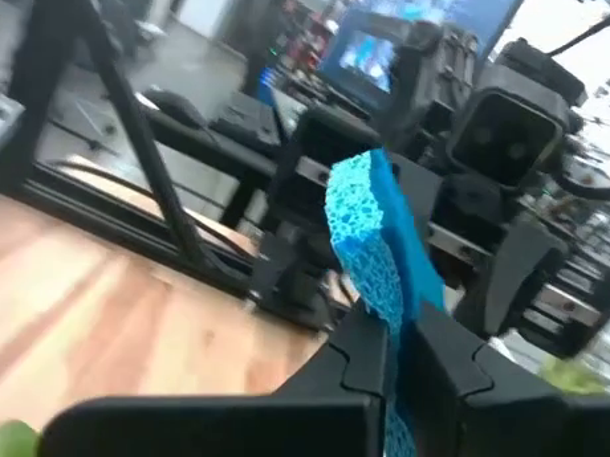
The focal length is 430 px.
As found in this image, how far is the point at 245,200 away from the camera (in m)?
0.970

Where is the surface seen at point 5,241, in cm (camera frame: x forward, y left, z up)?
(46.6, 29.9, -1.4)

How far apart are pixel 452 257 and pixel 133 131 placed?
411 mm

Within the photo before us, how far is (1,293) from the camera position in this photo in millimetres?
407

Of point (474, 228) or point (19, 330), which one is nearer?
point (474, 228)

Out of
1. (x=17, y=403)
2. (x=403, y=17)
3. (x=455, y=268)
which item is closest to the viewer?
(x=455, y=268)

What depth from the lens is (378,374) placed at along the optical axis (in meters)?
0.064

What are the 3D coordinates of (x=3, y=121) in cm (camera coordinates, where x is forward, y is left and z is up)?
(48.4, 31.2, 11.2)

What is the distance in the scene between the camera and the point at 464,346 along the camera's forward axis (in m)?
0.072

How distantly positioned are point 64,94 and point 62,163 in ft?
0.335

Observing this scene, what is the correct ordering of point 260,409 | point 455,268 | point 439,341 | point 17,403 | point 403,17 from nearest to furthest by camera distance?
point 260,409, point 439,341, point 455,268, point 17,403, point 403,17

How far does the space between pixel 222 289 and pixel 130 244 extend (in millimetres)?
121

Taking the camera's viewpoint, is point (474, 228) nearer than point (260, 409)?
No

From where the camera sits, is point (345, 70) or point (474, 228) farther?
point (345, 70)

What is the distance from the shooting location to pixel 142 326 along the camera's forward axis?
446mm

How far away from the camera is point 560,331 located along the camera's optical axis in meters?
0.212

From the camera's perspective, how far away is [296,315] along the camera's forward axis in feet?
1.817

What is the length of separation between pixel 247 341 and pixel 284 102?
923mm

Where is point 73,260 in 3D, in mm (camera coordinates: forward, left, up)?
(487, 245, -34)

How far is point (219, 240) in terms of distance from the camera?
637mm

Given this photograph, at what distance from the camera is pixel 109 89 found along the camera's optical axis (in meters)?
0.485

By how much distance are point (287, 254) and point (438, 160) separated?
1.301 ft

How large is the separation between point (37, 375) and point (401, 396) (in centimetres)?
35.3
